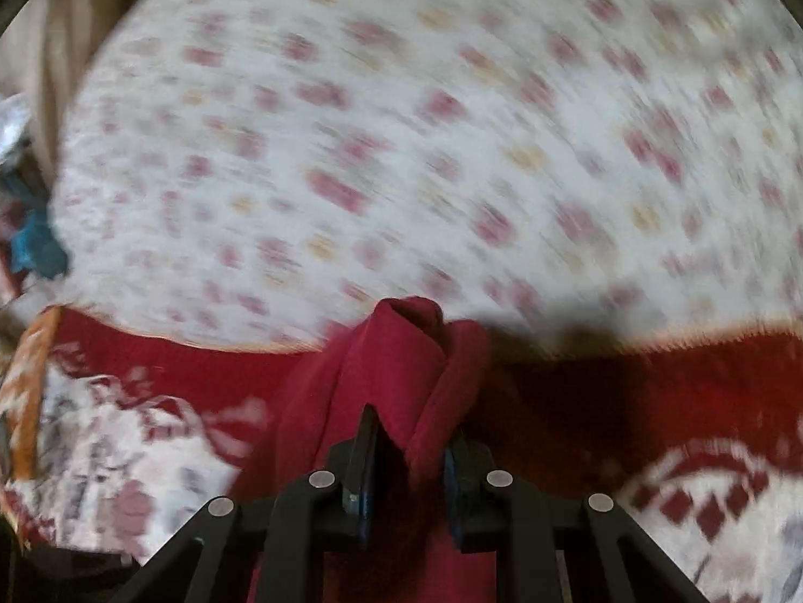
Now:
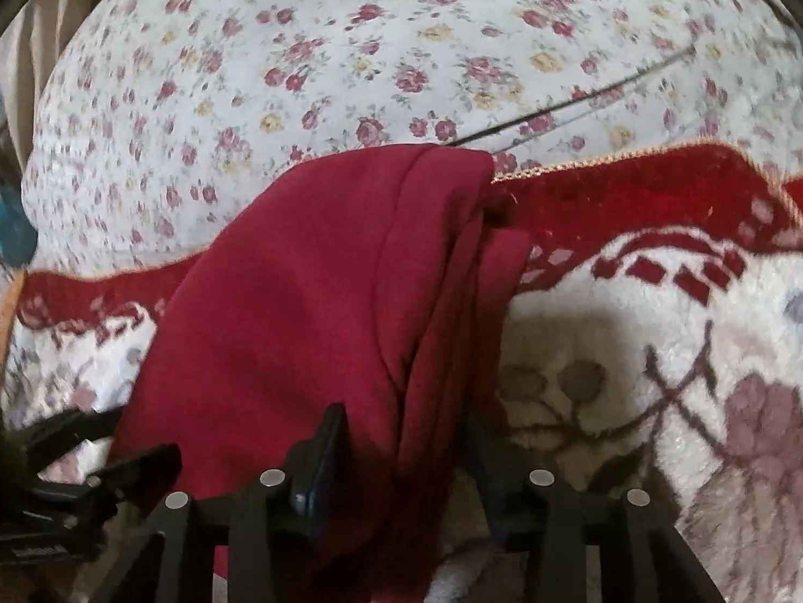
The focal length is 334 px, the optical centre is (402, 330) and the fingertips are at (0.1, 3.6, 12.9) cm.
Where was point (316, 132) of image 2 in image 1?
[377, 272]
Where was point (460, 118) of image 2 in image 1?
[545, 288]
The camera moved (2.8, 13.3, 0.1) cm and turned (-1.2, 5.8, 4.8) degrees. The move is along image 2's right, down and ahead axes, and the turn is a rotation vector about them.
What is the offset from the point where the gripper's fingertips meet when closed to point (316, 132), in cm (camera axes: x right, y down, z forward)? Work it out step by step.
Match in image 1: (377, 272)
Lens distortion: too large to triangulate
Depth by eye ≈ 26.1 cm
Right of the camera ≈ -7.9 cm
Down from the camera ≈ -18.2 cm
Offset = (right, down, depth) - fingertips = (-7.9, -18.2, 26.1) - (0.1, 3.6, 12.9) = (-8.0, -21.8, 13.2) cm
Between the fingers? no
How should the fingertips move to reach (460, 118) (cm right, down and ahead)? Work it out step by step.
Match in image 1: (545, 288)
Lens distortion: too large to triangulate
Depth by eye ≈ 23.6 cm
Right of the camera ≈ 4.9 cm
Down from the camera ≈ -17.8 cm
Offset = (right, down, depth) - fingertips = (4.9, -17.8, 23.6) - (0.1, 3.6, 12.9) = (4.8, -21.4, 10.7) cm
Between the fingers? no
